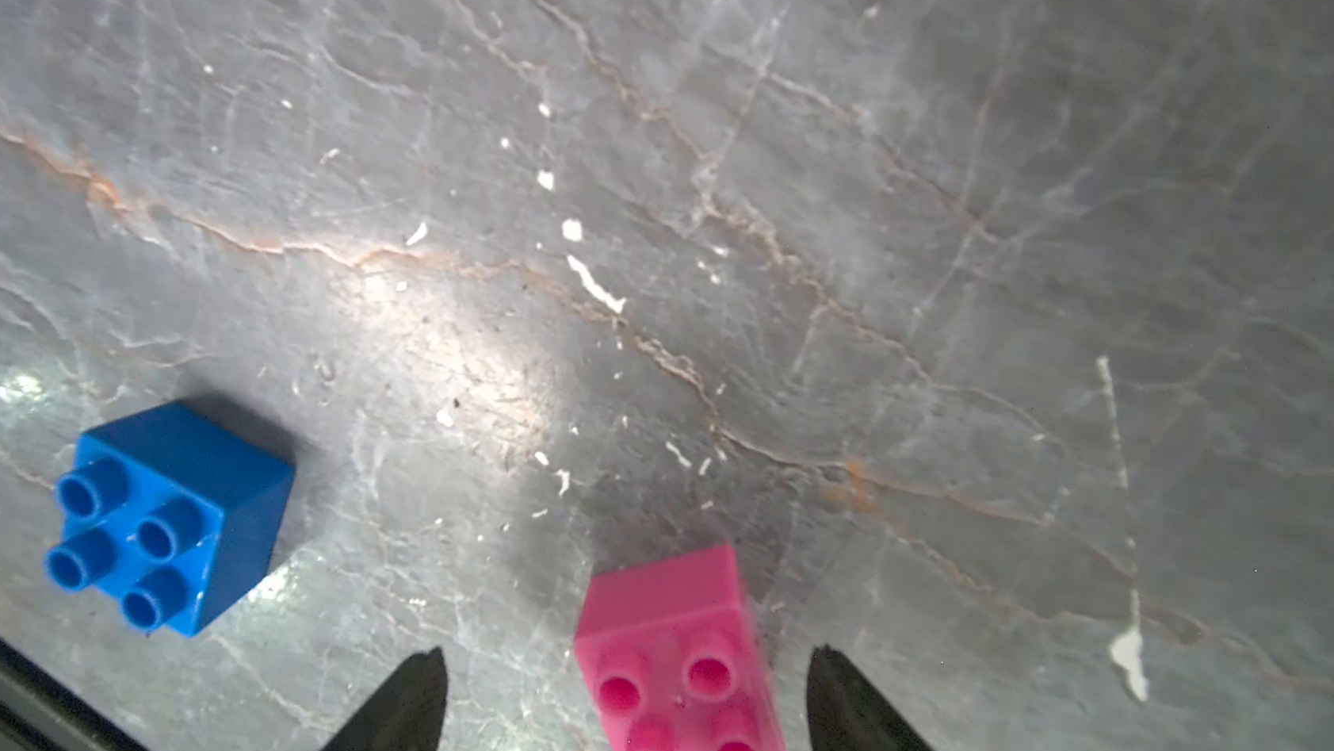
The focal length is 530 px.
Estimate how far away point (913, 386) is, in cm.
9.8
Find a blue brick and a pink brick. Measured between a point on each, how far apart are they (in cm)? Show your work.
Blue brick: at (170, 496), depth: about 10.2 cm
Pink brick: at (667, 638), depth: about 9.1 cm
Offset in the image plane: about 9.6 cm
Depth offset = 10.2 - 9.1 = 1.1 cm
Straight-line distance = sqrt(offset in the image plane^2 + depth offset^2) = sqrt(9.6^2 + 1.1^2) = 9.7 cm
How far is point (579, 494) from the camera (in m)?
0.111
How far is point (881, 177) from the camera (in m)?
0.090
